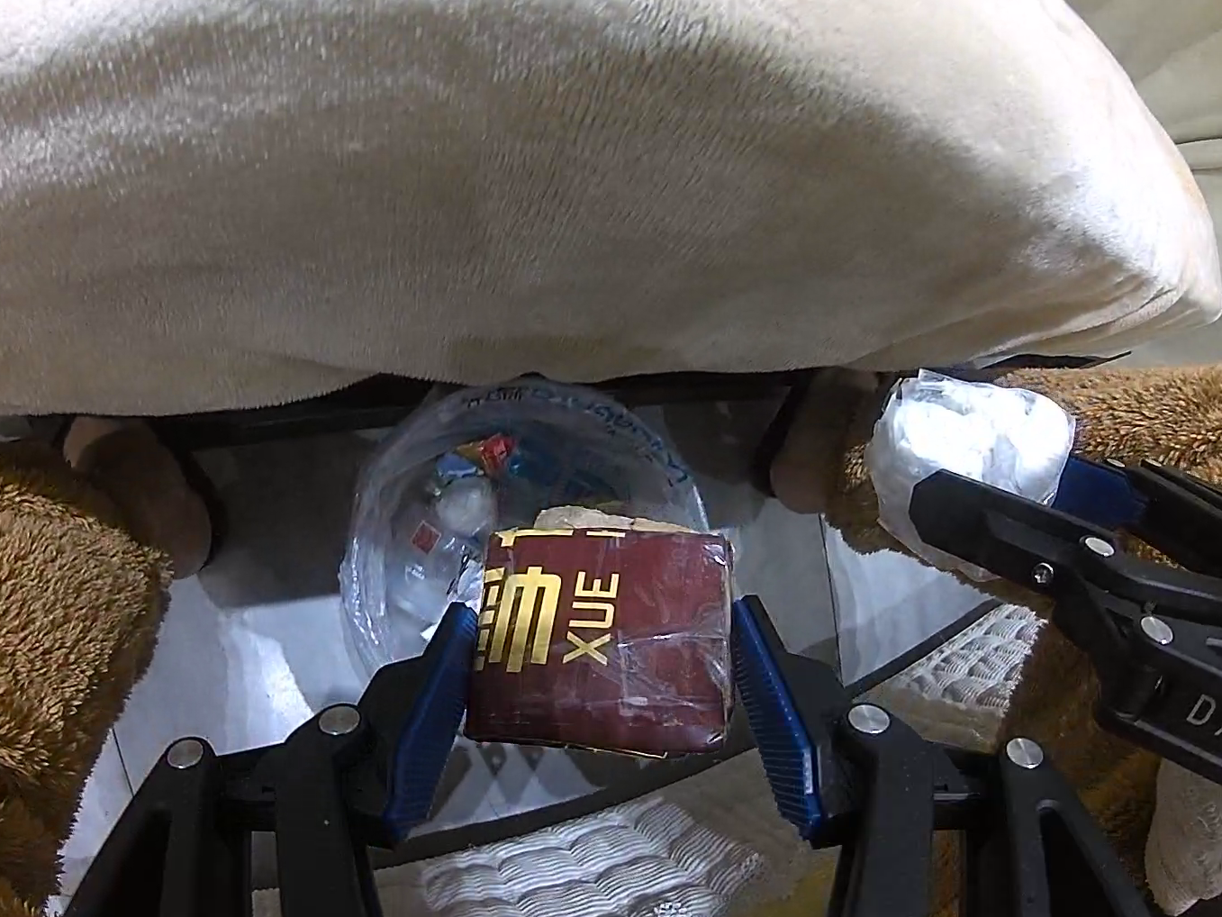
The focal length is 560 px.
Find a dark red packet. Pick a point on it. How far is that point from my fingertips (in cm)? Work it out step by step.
Where the fingertips would meet: pixel (606, 623), depth ≈ 13.1 cm
Dark red packet: pixel (601, 630), depth ≈ 10.8 cm
Forward = object depth − fingertip depth = 10.8 − 13.1 = -2.3 cm
Right of the fingertips ≈ -0.1 cm
Down from the fingertips ≈ -0.5 cm
Distance = √(forward² + right² + down²) = √((-2.3)² + (-0.1)² + (-0.5)²) = 2.4 cm
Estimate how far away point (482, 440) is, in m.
0.449
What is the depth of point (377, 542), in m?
0.332
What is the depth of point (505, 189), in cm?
10.5
